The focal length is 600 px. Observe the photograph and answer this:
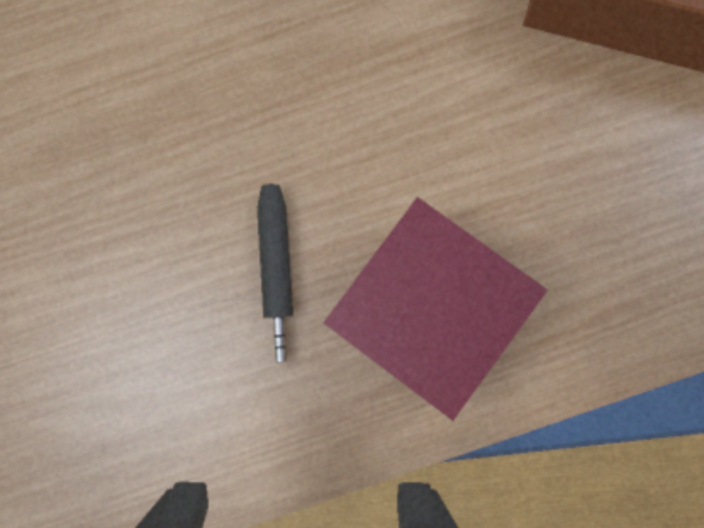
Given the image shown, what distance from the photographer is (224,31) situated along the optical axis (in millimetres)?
202

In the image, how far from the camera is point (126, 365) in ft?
0.622

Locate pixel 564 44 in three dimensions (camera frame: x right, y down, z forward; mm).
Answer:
(68, -71, 196)

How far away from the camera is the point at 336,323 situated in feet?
0.487

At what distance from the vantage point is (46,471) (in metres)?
0.187

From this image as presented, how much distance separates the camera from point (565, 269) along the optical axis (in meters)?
0.187

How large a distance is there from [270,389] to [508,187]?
98mm

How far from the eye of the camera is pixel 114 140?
0.199m

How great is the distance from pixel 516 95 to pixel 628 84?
0.036 m

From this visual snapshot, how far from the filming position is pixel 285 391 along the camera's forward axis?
18.6 cm

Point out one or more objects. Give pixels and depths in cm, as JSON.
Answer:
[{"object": "plug", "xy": [275, 264], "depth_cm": 18.2}, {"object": "block", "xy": [435, 308], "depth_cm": 14.8}]

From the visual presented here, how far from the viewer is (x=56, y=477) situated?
0.186 meters

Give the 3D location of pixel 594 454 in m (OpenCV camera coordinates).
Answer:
(0.393, 0.308, 0.967)
